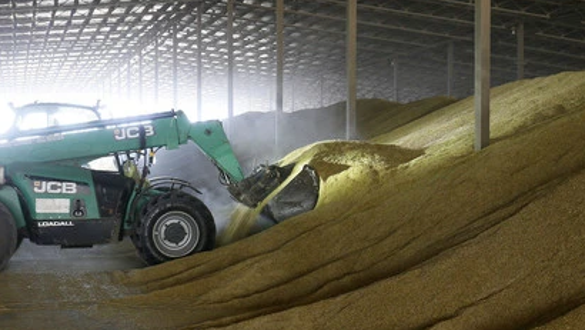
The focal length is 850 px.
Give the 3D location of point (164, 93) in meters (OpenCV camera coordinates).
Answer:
(-9.33, -5.25, 63.07)

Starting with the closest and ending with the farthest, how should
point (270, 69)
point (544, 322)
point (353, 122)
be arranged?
point (544, 322) → point (353, 122) → point (270, 69)

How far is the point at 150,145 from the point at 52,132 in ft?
5.16

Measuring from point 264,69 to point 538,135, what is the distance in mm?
45040

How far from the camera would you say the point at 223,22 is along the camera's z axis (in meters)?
42.8

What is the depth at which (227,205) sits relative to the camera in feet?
67.4

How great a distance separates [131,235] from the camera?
45.0ft

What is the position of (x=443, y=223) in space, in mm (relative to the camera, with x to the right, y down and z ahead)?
(1776, 689, 10034)

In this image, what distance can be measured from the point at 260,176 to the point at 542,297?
8060mm

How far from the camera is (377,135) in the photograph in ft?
81.1

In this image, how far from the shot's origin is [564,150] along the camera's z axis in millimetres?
10546

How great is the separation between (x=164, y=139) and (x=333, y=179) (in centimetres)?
279

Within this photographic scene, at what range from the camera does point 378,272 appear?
377 inches

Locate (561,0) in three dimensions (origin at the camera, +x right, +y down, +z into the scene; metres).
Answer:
(10.38, -6.33, 32.21)

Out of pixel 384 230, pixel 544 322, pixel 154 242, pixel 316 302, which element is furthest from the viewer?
pixel 154 242

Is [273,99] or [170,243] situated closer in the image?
[170,243]

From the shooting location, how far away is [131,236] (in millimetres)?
13686

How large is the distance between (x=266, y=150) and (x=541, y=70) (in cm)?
2210

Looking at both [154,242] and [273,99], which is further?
[273,99]

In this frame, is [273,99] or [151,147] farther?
[273,99]

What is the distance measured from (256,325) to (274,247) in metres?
3.46

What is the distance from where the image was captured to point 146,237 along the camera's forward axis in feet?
43.4

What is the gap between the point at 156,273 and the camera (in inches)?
490
